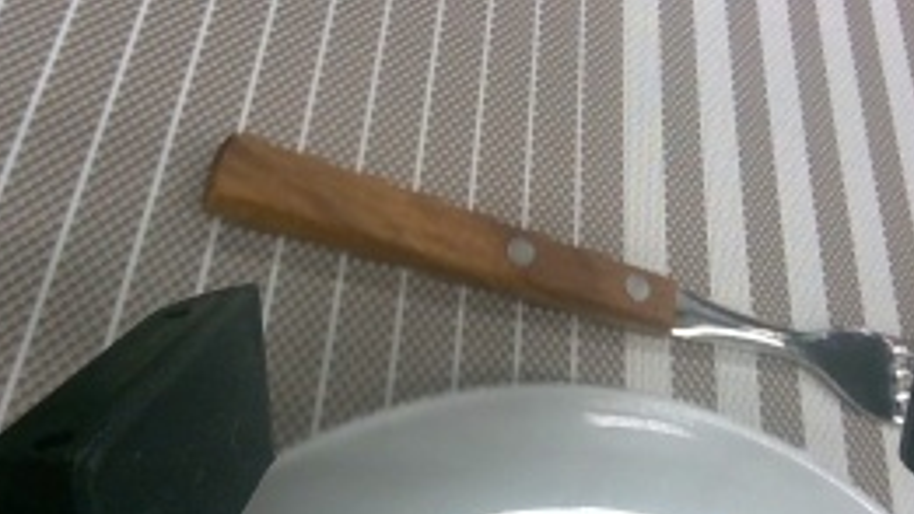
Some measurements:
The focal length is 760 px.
The striped placemat at pixel (684, 96), as compared with the handle at pixel (285, 190), is found further to the right in the image.
Toward the striped placemat at pixel (684, 96), the handle at pixel (285, 190) must move in the image in this vertical direction: up.
